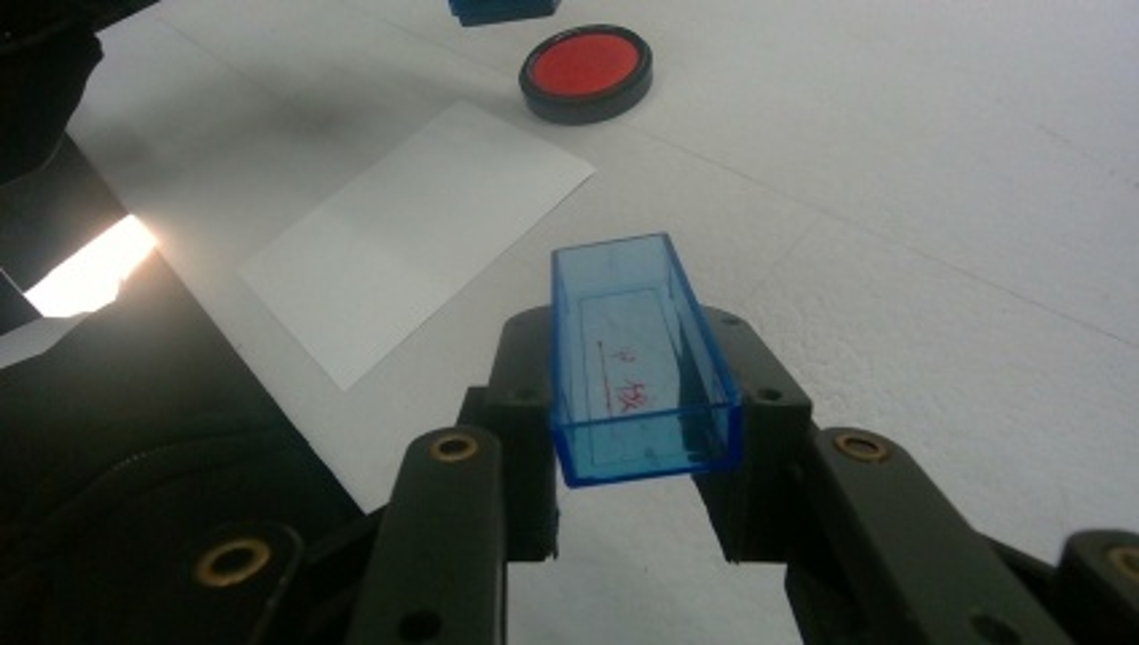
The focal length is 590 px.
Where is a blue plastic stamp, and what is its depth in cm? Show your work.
Position in the image: (646, 396)
Endpoints: (555, 368), (718, 348)
Size in pixels = sqrt((718 - 555)^2 + (368 - 348)^2) = 164 px
True size: about 2.4 cm
Distance from the camera = focal length * true size / size in pixels = 590 * 2.4 / 164 = 8.6 cm
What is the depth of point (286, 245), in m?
0.28
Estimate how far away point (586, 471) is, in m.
0.08
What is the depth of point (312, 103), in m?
0.35
